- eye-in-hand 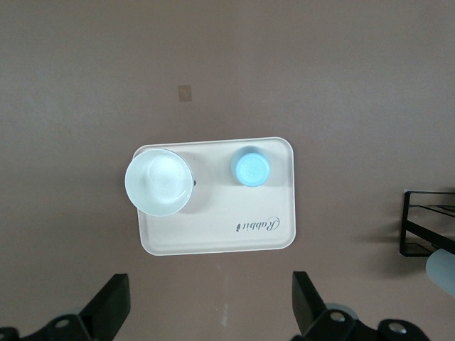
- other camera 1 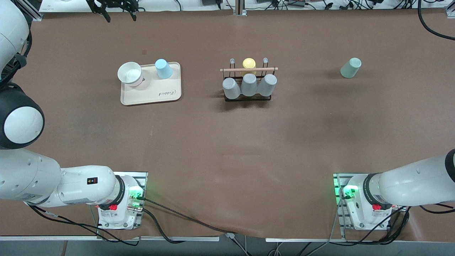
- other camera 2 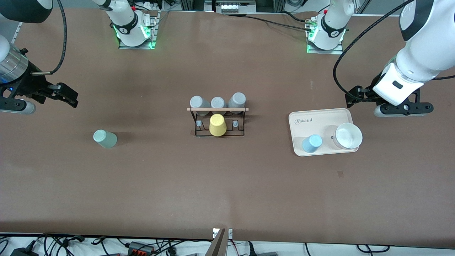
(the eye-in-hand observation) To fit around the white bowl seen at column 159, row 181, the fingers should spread 11.9 cm.
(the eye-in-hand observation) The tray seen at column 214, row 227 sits 54.8 cm from the camera.
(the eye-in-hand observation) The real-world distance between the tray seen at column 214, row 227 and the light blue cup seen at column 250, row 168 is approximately 18.2 cm.
